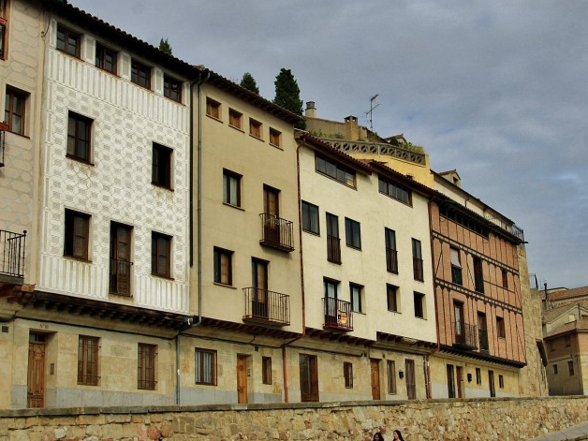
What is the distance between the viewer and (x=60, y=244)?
24217 mm

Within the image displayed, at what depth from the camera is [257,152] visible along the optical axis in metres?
32.8

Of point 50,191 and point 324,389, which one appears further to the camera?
point 324,389

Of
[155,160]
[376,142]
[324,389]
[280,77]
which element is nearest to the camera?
[155,160]

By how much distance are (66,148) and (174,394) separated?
8122mm

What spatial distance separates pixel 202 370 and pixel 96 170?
7.42 metres

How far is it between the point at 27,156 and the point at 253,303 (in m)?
9.95

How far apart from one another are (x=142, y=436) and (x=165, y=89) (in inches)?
525

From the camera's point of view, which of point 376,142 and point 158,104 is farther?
point 376,142

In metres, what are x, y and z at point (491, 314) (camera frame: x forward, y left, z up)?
(48.48, -10.98, -5.22)

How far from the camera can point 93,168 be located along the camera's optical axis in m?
25.9

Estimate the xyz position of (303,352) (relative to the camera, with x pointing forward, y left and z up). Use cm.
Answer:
(3336, -38, -503)

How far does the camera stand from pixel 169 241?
92.2ft

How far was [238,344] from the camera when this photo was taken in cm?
3010

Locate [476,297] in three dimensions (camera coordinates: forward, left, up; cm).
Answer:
(4704, -984, -415)

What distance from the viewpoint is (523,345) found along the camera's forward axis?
171 ft

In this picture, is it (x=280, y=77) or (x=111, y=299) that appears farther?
(x=280, y=77)

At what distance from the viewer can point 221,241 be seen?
1179 inches

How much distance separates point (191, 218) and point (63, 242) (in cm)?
556

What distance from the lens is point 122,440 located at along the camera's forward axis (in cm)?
1908

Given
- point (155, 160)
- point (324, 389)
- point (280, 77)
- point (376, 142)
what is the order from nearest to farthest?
1. point (155, 160)
2. point (324, 389)
3. point (376, 142)
4. point (280, 77)

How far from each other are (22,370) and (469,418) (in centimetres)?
1876

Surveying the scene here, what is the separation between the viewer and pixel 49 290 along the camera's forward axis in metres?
23.5
